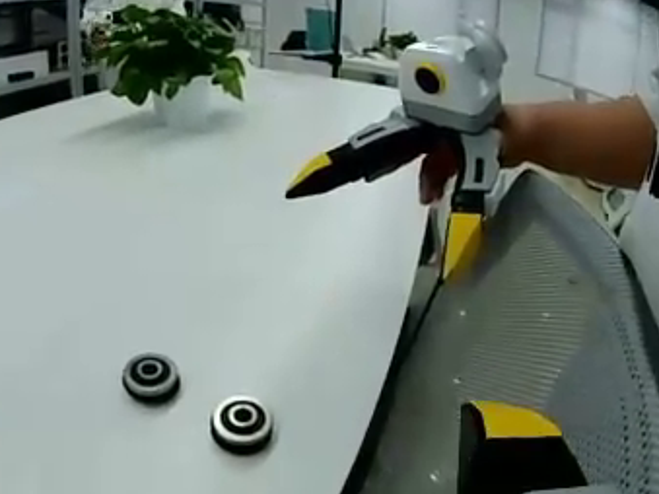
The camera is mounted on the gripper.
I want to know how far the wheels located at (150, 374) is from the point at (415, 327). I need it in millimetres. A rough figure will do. 265
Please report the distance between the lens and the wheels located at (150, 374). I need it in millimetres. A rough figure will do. 280
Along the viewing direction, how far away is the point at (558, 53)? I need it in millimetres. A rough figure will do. 4508
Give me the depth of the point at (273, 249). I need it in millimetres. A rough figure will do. 492
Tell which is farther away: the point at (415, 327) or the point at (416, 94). point at (415, 327)
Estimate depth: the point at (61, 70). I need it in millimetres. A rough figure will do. 2165
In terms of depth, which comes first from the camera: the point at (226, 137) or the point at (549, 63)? point at (226, 137)
